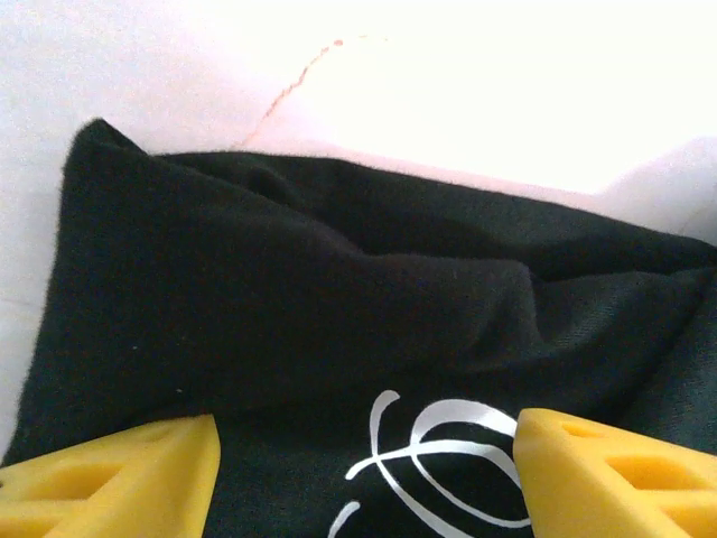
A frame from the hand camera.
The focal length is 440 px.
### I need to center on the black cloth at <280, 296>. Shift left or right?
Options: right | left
left

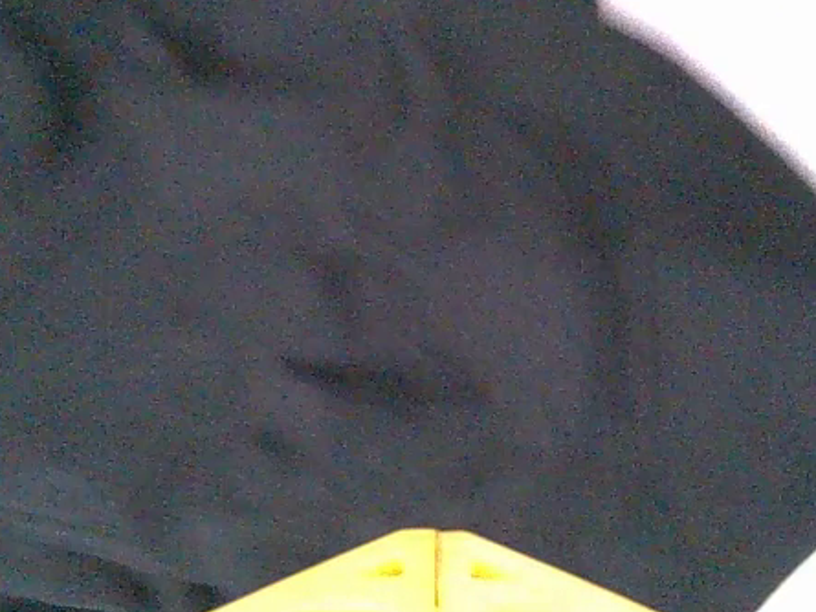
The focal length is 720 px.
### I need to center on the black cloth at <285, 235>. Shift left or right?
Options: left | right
left

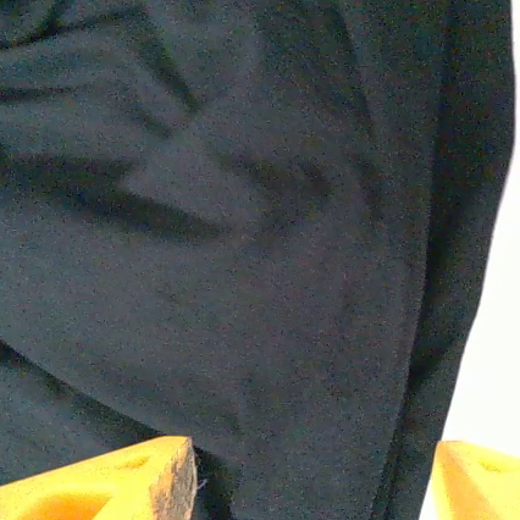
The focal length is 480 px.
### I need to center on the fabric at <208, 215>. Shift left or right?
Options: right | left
left

